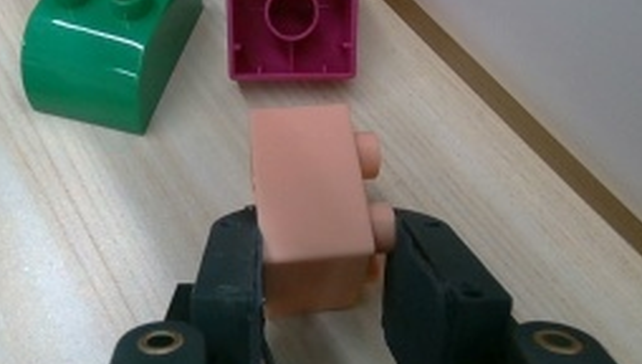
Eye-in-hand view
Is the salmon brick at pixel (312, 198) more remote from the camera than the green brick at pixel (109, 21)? Nope.
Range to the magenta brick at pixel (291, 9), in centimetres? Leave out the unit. 14.0
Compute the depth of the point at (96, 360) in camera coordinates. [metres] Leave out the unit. 0.110
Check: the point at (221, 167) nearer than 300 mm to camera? Yep.
